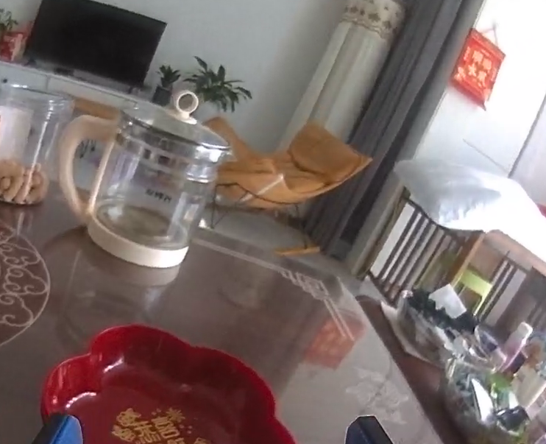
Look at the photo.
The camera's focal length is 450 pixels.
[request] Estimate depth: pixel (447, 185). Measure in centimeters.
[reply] 182.6cm
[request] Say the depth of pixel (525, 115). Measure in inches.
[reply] 100.6in
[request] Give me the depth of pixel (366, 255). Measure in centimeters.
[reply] 262.3cm
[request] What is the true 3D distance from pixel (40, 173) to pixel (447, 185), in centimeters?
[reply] 164.4cm
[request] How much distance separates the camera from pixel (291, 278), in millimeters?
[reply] 739mm
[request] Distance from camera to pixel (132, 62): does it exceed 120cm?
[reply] Yep
